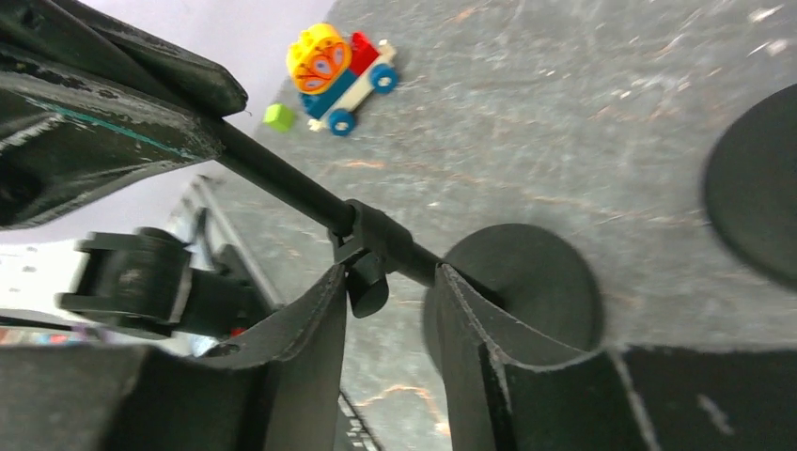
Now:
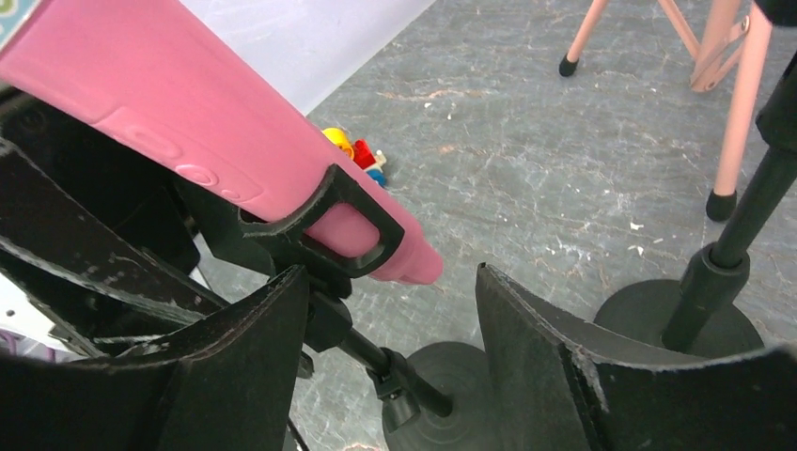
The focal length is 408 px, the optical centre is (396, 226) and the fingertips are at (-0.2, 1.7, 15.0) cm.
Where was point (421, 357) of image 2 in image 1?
[460, 255]
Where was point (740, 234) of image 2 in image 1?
out of view
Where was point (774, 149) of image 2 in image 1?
out of view
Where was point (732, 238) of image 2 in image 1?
out of view
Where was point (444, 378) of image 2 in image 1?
[492, 270]
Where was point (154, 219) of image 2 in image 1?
out of view
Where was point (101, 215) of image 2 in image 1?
out of view
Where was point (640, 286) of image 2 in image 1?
[770, 103]
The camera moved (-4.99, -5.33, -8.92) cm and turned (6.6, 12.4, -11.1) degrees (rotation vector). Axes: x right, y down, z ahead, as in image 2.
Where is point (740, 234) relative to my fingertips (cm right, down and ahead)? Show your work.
Match in image 1: out of view, so can't triangulate
Depth ≈ 17.0 cm
Right of the camera ≈ 14.5 cm
Down from the camera ≈ 0.3 cm
From the fingertips = (right, down, depth) - fingertips = (14.5, 0.3, 17.0) - (-0.2, 1.7, 15.0) = (14.7, -1.4, 2.0) cm
Would the fingertips close on that exact spot? no
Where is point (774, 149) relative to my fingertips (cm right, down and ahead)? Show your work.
Match in image 1: out of view, so can't triangulate
Depth ≈ 13.3 cm
Right of the camera ≈ 12.5 cm
Down from the camera ≈ -2.5 cm
From the fingertips = (right, down, depth) - fingertips = (12.5, -2.5, 13.3) - (-0.2, 1.7, 15.0) = (12.7, -4.2, -1.7) cm
Would the fingertips close on that exact spot? no
